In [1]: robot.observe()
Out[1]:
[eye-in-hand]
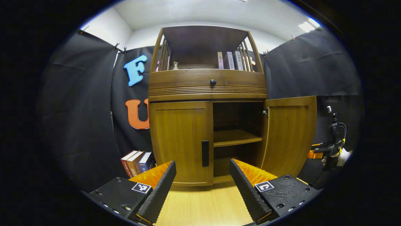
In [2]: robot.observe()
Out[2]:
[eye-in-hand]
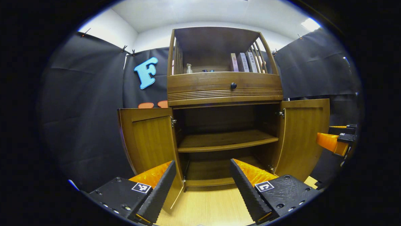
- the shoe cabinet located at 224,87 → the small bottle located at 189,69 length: 17.4 inches
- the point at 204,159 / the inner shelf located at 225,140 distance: 15.3 inches
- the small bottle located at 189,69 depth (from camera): 28.9 inches
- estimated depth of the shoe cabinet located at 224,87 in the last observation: 16.5 inches
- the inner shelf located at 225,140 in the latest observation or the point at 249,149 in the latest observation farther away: The point at 249,149 in the latest observation
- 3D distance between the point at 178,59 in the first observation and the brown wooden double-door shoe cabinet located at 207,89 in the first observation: 22.0 inches
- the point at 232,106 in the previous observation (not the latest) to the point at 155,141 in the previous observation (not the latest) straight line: 24.0 inches
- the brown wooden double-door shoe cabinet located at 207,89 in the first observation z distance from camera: 16.7 inches
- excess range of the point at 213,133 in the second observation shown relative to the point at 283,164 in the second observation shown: 14.0 inches
